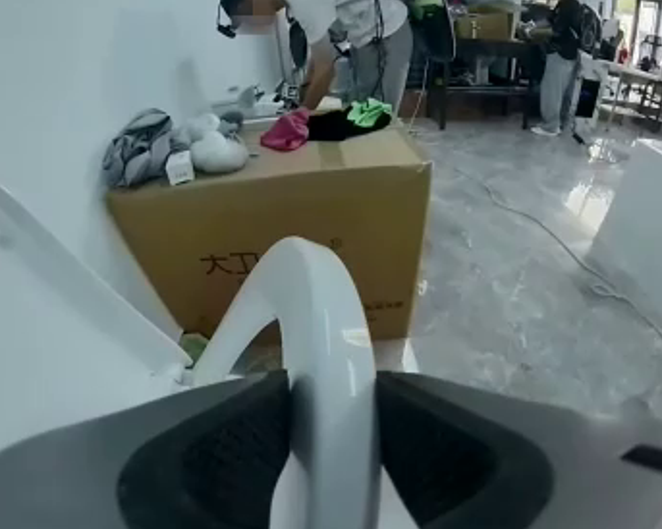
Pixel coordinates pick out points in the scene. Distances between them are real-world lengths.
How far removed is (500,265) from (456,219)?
0.42m

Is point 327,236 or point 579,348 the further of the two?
point 579,348

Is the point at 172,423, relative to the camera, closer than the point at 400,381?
Yes

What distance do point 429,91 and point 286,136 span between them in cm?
292.1

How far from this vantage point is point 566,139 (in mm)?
2449

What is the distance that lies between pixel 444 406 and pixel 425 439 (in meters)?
0.01

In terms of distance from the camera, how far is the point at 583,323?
0.99 metres

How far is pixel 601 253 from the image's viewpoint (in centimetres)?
125.0

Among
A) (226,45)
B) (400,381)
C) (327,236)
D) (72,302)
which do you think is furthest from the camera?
(226,45)

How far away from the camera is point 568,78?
91.61 inches

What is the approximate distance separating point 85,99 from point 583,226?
233.2 centimetres

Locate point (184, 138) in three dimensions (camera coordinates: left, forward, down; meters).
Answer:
(0.416, 0.723, -0.348)

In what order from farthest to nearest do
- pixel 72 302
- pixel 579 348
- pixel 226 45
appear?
pixel 226 45 > pixel 579 348 > pixel 72 302

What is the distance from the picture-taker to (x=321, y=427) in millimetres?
100

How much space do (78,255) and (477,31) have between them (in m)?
3.79

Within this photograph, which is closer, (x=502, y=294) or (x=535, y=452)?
(x=535, y=452)

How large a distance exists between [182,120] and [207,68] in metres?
0.46

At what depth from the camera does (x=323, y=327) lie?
11.4 centimetres

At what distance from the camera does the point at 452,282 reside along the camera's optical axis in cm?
124.9

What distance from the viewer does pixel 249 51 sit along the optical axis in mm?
1963

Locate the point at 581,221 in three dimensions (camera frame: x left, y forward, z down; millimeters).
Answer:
(-1552, 1465, -229)

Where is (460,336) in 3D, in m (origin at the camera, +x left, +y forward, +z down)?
(-0.483, 1.048, 0.280)

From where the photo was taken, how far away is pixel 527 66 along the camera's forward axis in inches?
103.55
